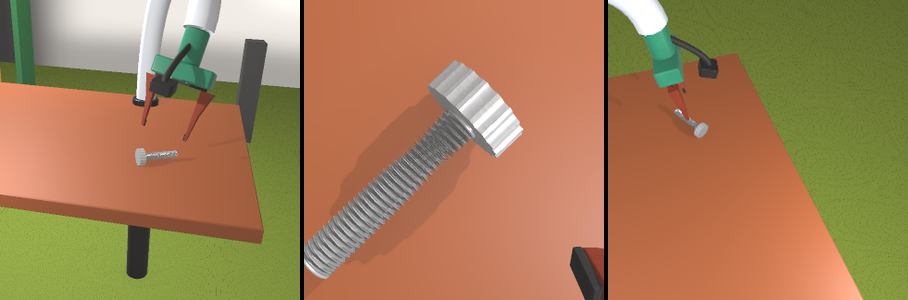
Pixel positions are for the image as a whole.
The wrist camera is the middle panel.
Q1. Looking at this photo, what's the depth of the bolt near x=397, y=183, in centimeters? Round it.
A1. 15 centimeters

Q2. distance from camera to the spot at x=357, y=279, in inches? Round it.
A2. 7 inches

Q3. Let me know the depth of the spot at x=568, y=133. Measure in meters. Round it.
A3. 0.19 meters

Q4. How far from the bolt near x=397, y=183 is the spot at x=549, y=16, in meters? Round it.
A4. 0.10 meters

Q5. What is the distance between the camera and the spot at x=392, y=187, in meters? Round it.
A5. 0.15 meters

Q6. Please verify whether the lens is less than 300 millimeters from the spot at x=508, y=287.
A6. yes

